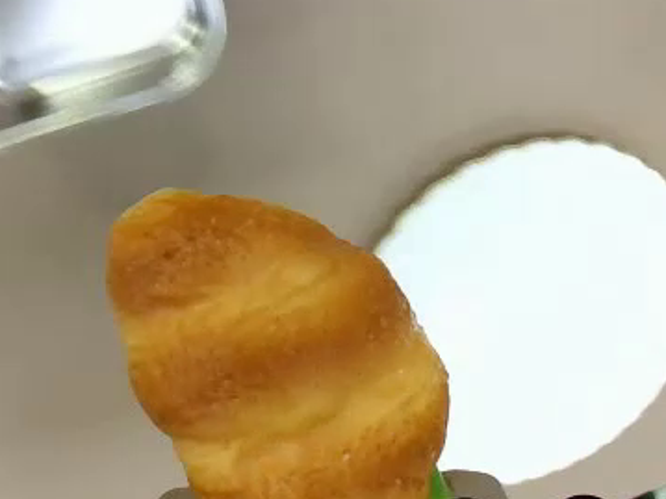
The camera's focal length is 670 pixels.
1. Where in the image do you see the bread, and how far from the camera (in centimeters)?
x=282, y=401, 10 cm
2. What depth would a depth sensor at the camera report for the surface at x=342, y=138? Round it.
~32 cm
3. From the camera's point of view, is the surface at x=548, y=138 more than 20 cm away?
yes
